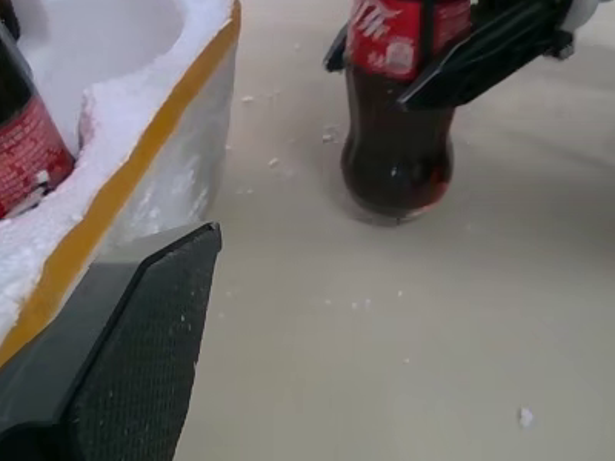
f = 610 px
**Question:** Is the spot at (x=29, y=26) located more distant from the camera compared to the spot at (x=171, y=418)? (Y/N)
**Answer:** Y.

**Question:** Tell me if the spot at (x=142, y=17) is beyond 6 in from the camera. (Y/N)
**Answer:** Y.

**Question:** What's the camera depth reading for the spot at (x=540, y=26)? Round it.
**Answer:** 9 in, roughly.

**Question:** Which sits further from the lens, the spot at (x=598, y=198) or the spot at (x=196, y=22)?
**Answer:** The farther one is the spot at (x=598, y=198).

